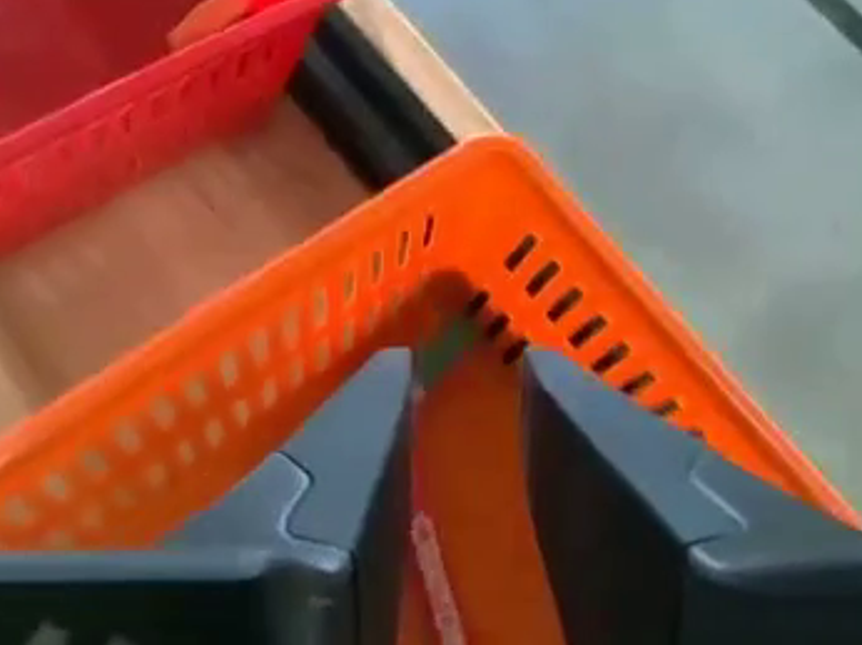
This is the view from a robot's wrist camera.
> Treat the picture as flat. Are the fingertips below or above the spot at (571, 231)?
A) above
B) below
B) below
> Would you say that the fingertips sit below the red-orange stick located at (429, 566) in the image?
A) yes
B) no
B) no
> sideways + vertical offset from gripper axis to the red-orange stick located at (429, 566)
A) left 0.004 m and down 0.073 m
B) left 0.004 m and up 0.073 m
A) left 0.004 m and down 0.073 m
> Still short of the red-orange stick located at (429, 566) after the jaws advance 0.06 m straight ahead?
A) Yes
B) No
B) No
